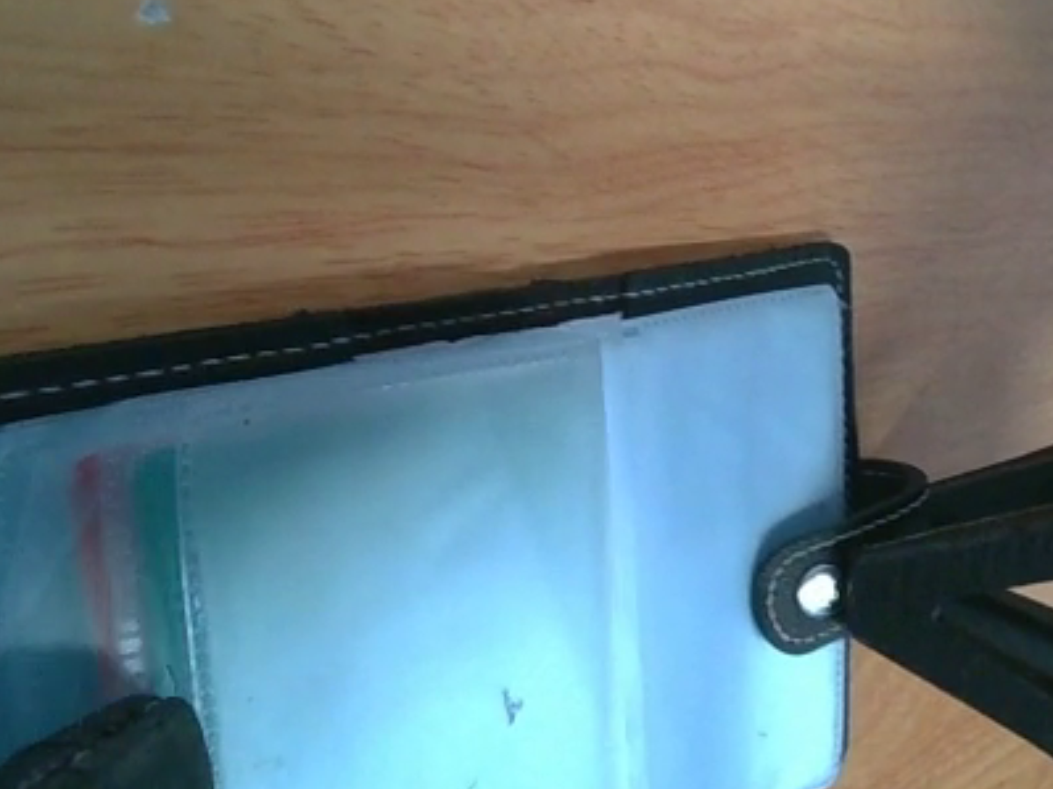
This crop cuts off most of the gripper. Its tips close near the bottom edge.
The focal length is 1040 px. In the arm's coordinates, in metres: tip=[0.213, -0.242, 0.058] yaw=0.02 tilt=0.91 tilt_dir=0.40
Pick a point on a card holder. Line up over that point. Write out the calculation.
Card holder: pixel (257, 513)
Where the gripper would land: (445, 654)
Error right in the picture ~ -0.020 m
Error up in the picture ~ 0.020 m
Picture right, in the arm's axes = (cos(yaw), sin(yaw)) = (cos(0.02), sin(0.02)) = (1.000, 0.020)
Picture up, in the arm's axes = (-sin(yaw), cos(yaw)) = (-0.020, 1.000)
Move = error right * picture right + error up * picture up = -0.020 * (1.000, 0.020) + 0.020 * (-0.020, 1.000) = (-0.020, 0.020) m
Target = tip + move = (0.213, -0.242) + (-0.020, 0.020) = (0.193, -0.222) m
Length of the move = sqrt((-0.020)**2 + 0.020**2) = 0.028 m
Lined up already (within 0.02 m)? 0.028 >= 0.02, so no
